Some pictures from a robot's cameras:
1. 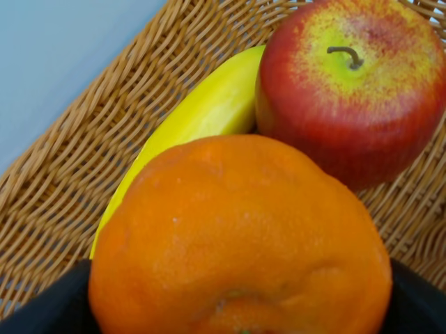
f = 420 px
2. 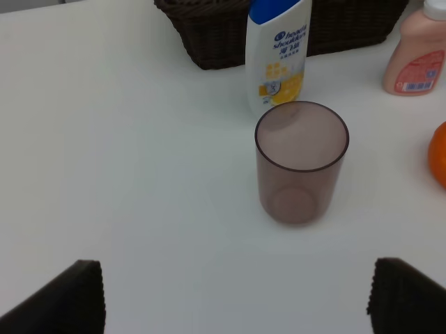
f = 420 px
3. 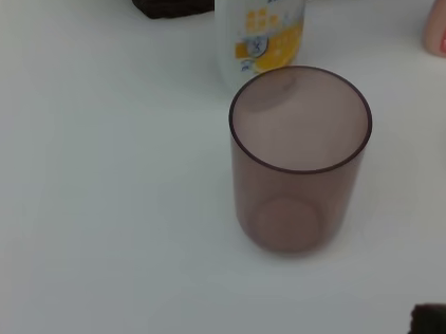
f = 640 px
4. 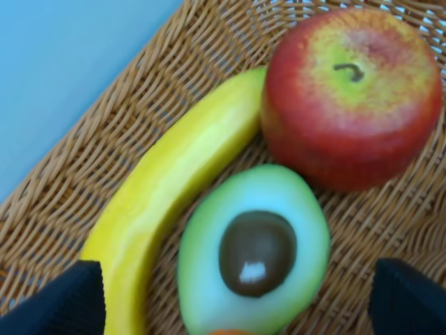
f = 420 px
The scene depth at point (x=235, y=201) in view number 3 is 0.389 metres.
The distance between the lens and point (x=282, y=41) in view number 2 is 0.359 metres.
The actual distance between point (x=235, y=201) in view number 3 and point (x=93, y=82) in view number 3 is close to 0.158 metres.
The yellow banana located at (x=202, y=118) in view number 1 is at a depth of 0.185 metres.
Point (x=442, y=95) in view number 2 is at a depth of 0.474 metres.
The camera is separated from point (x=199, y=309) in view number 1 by 0.076 metres.
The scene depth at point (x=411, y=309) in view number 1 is 0.083 metres.
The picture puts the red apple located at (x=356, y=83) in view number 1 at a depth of 0.148 metres.
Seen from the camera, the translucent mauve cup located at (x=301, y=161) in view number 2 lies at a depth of 0.367 metres.
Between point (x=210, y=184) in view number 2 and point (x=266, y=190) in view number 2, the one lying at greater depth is point (x=210, y=184) in view number 2.
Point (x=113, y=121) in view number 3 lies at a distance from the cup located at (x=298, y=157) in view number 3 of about 0.148 metres.
